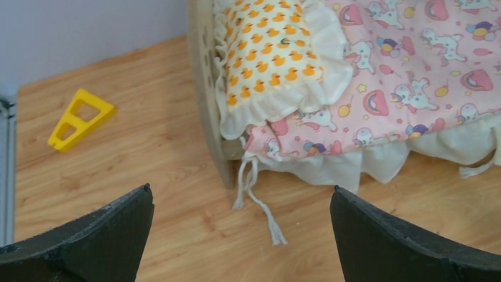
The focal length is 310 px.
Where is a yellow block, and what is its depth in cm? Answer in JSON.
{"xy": [80, 119], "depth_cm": 58.3}
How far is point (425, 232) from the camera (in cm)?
9.1
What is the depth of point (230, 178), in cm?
47.9
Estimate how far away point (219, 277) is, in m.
0.45
